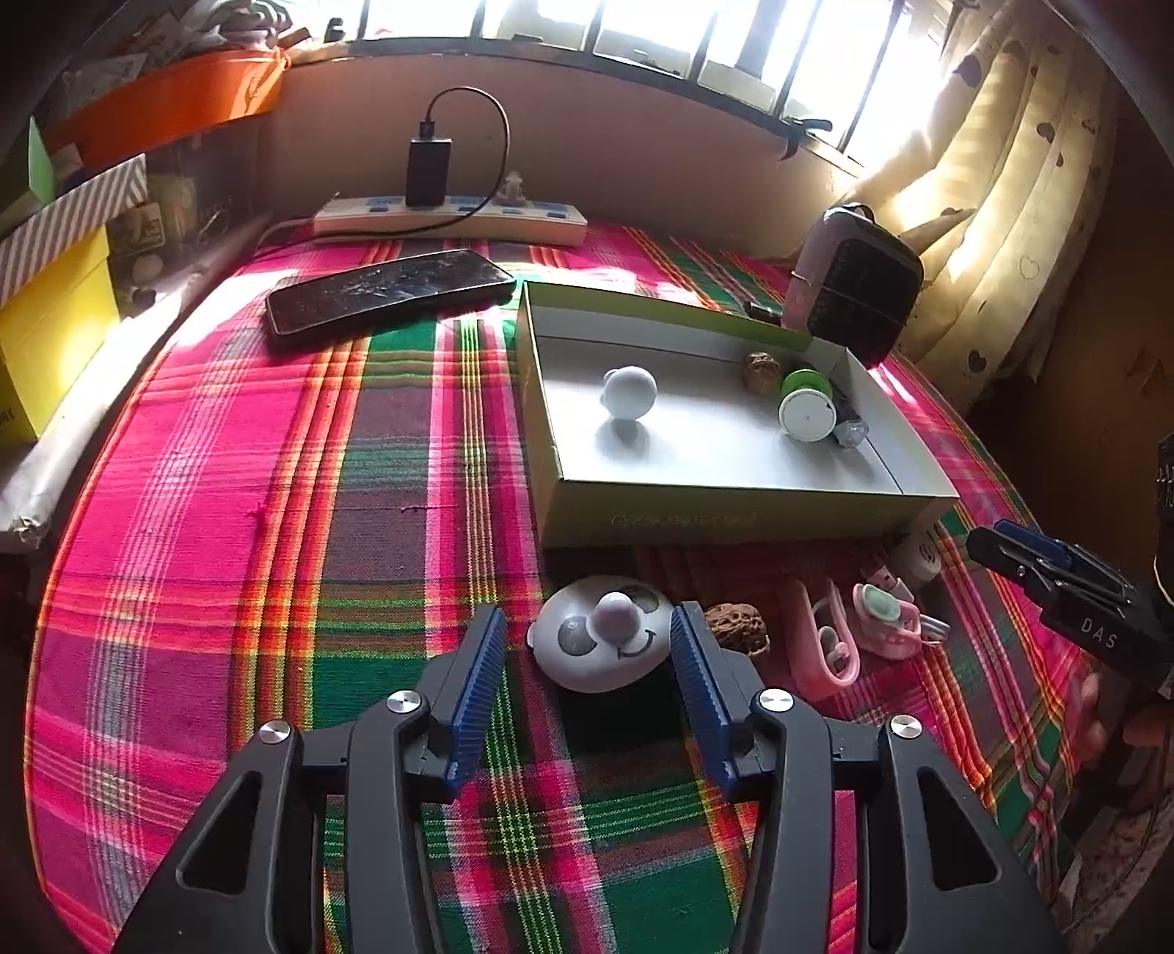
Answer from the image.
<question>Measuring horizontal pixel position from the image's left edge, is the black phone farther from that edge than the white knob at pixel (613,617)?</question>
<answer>no</answer>
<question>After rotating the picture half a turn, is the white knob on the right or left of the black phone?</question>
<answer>left</answer>
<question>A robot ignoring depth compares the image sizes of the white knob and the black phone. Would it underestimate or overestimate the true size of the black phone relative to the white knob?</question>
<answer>underestimate</answer>
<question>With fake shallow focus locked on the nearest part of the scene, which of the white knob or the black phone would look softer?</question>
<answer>the black phone</answer>
